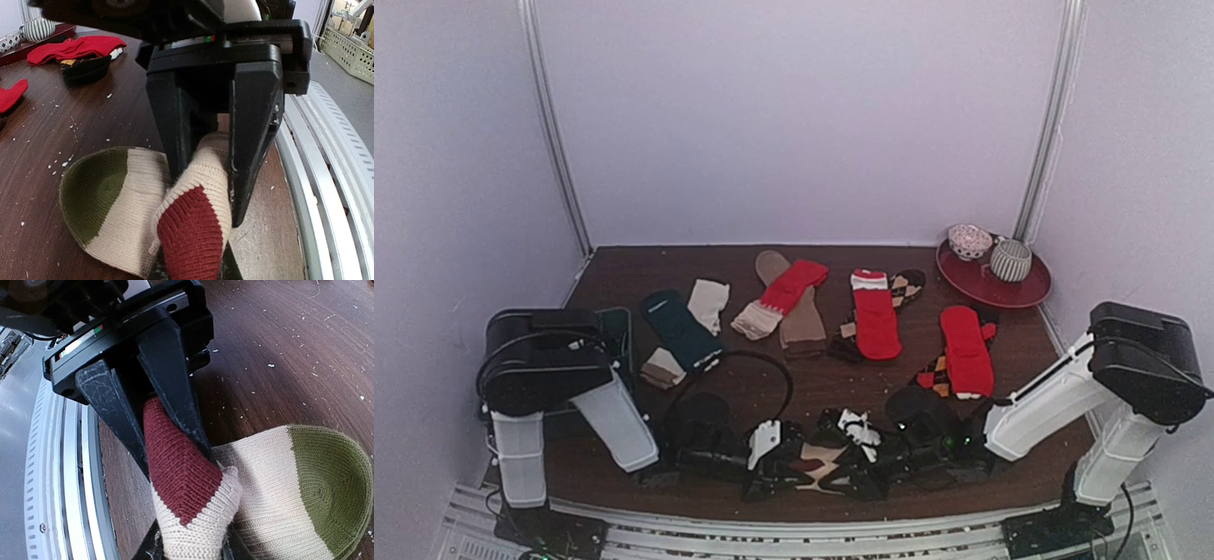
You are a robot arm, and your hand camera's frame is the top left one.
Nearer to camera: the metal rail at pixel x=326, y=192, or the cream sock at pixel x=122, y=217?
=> the cream sock
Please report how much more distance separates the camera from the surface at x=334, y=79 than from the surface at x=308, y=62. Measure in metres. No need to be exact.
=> 0.24 m
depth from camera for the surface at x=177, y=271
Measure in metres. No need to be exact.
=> 0.06 m
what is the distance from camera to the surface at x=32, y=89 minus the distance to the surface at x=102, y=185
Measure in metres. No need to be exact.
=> 0.11 m
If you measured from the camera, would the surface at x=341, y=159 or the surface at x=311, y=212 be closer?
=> the surface at x=311, y=212
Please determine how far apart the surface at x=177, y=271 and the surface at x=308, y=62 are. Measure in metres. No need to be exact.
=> 0.11 m
